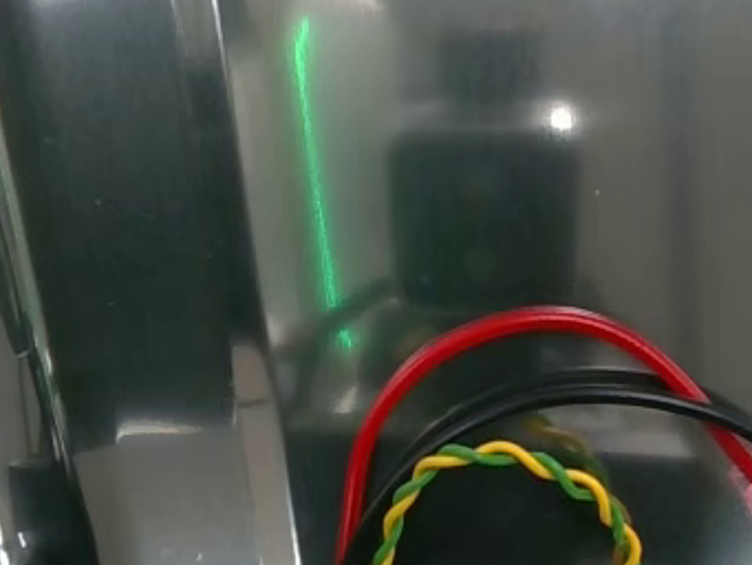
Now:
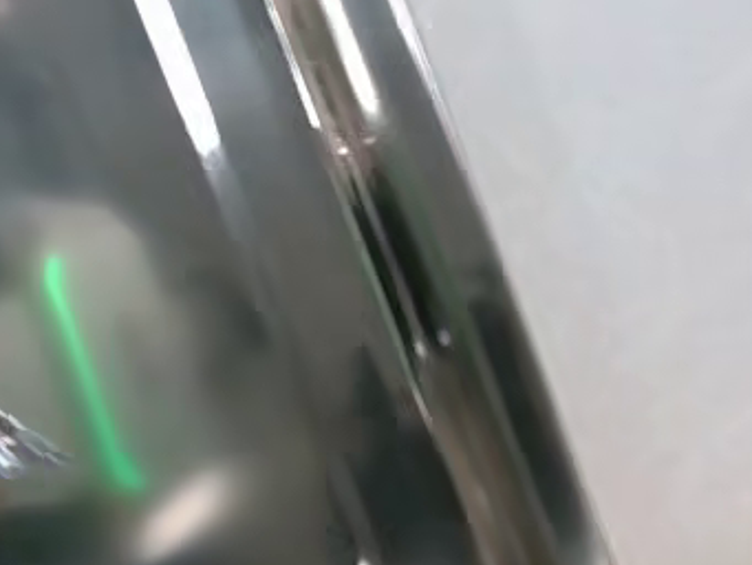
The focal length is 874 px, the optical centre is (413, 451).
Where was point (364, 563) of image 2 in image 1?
out of view
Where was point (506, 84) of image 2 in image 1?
out of view
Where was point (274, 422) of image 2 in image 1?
out of view
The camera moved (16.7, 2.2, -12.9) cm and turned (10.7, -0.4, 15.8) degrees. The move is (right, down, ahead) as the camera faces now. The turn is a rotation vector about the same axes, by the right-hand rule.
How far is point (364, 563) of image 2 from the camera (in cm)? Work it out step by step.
Match in image 1: out of view, so can't triangulate
Depth by eye ≈ 23.1 cm
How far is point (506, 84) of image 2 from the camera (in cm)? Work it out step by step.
Match in image 1: out of view, so can't triangulate
Depth by eye ≈ 21.5 cm
